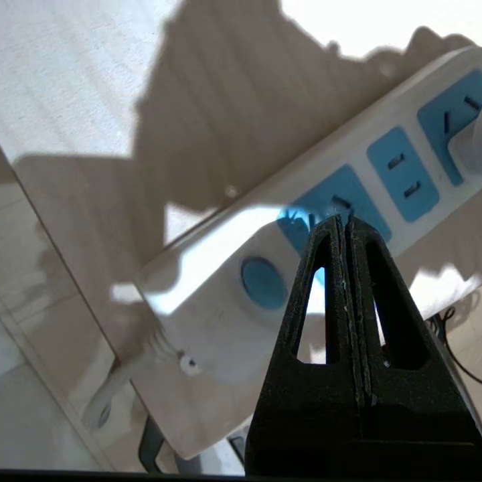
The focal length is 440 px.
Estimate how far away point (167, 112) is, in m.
0.185
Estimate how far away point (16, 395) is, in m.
0.833
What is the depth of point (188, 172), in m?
0.191
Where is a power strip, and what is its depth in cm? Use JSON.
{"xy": [379, 173], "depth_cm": 17.8}
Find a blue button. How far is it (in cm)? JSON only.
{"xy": [264, 283], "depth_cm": 16.4}
